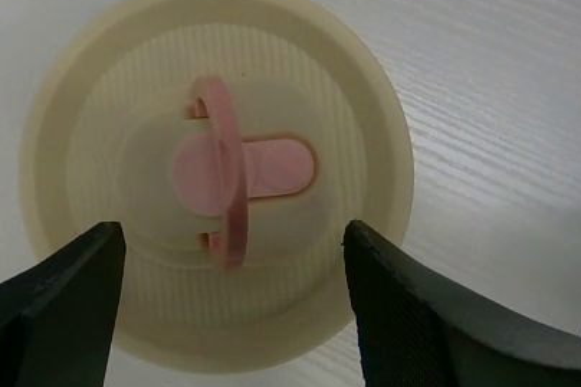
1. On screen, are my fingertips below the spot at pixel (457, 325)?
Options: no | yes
no
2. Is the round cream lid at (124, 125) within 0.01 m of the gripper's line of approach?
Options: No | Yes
No
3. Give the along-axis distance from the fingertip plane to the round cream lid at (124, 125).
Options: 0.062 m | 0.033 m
0.033 m
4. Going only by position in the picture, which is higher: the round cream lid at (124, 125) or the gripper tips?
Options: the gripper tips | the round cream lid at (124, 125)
the round cream lid at (124, 125)
